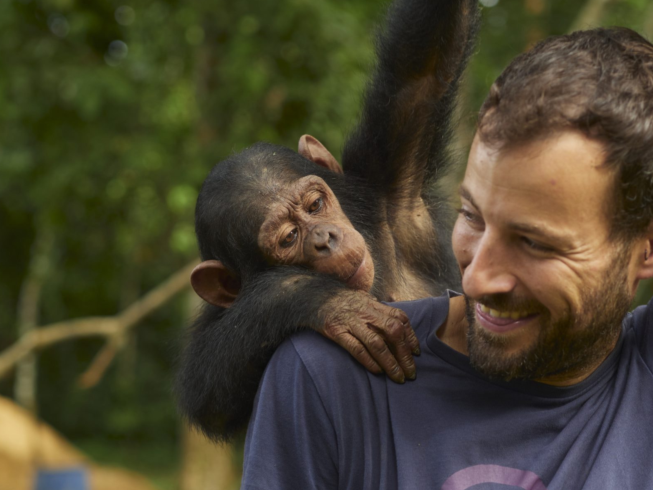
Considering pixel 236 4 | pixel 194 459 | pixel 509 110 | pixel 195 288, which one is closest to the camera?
pixel 509 110

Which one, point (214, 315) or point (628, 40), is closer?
point (628, 40)

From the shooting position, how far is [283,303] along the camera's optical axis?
236 centimetres

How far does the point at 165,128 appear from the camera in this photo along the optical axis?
6543mm

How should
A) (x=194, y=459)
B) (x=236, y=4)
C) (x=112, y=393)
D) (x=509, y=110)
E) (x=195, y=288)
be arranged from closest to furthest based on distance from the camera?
1. (x=509, y=110)
2. (x=195, y=288)
3. (x=236, y=4)
4. (x=194, y=459)
5. (x=112, y=393)

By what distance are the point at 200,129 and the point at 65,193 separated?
1201 mm

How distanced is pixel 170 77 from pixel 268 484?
5.97 m

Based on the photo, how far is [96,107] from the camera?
18.7 feet

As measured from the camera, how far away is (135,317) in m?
5.99

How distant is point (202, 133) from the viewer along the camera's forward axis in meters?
6.18

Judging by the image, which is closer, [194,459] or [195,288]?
[195,288]

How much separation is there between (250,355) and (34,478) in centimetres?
870

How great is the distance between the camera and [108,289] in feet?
49.1

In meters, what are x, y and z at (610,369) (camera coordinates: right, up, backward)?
(0.60, -0.26, -1.61)

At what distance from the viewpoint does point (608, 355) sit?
1633 millimetres

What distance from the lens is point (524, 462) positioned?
1.45 m

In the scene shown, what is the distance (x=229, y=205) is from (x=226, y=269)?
0.24m

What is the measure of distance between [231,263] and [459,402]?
58.6 inches

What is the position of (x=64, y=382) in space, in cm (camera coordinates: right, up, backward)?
(-551, -289, -1598)

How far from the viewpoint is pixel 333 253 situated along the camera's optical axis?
2.68 metres

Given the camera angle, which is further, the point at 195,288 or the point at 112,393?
the point at 112,393

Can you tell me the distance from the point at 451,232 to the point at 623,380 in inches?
77.0

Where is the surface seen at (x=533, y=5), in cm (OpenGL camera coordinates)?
(257, 297, -945)
